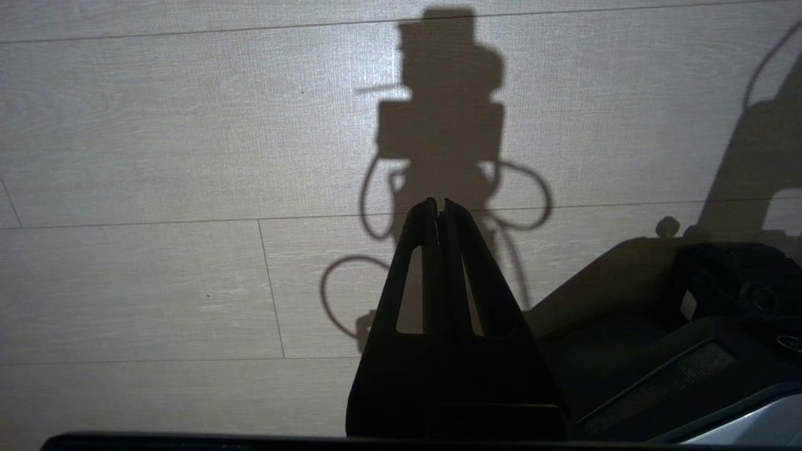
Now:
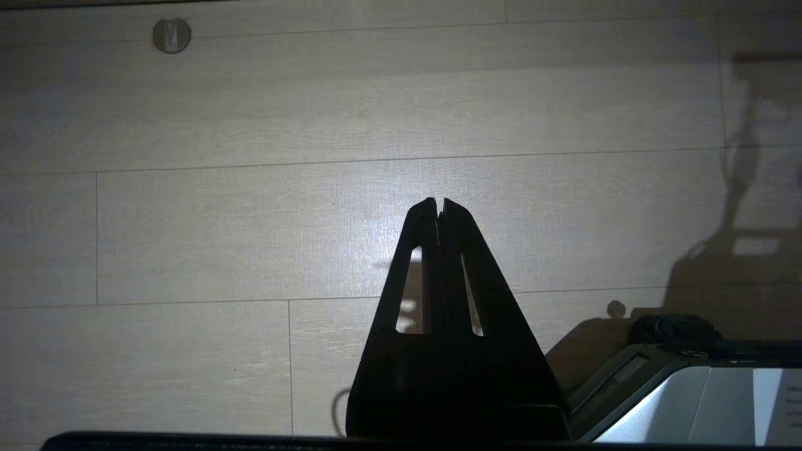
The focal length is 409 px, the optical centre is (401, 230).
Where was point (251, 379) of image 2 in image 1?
[229, 306]
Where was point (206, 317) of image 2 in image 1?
[161, 240]
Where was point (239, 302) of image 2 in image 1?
[197, 223]
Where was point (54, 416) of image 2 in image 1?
[22, 341]
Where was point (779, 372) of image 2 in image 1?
out of view
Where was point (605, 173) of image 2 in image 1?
[699, 39]
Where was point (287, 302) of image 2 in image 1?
[256, 222]
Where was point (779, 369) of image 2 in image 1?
out of view
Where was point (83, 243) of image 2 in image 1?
out of view
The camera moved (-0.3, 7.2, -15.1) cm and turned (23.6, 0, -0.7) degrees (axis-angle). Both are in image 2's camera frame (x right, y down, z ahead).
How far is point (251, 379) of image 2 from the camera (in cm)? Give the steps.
Match in image 1: (229, 306)
Lens distortion: small
Without the rotation = (229, 306) rotated by (-23.6, 0, 0.7) degrees = (195, 504)
Disparity in y = 504 - 379 = 125 px
Pixels from centre = 504 - 230 = 274 px
Depth = (focal length * move down - pixels from centre * move ahead) / disparity = (409 * 7.2 - 274 * (-15.1)) / 125 = (2944.8 - (-4137.4)) / 125 = 7082.2 / 125 = 56.7 cm
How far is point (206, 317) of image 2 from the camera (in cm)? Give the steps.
Match in image 1: (161, 240)
Lens distortion: small
Without the rotation = (161, 240) rotated by (-23.6, 0, 0.7) degrees = (135, 417)
Disparity in y = 417 - 317 = 100 px
Pixels from centre = 417 - 230 = 187 px
Depth = (focal length * move down - pixels from centre * move ahead) / disparity = (409 * 7.2 - 187 * (-15.1)) / 100 = (2944.8 - (-2823.7)) / 100 = 5768.5 / 100 = 57.7 cm
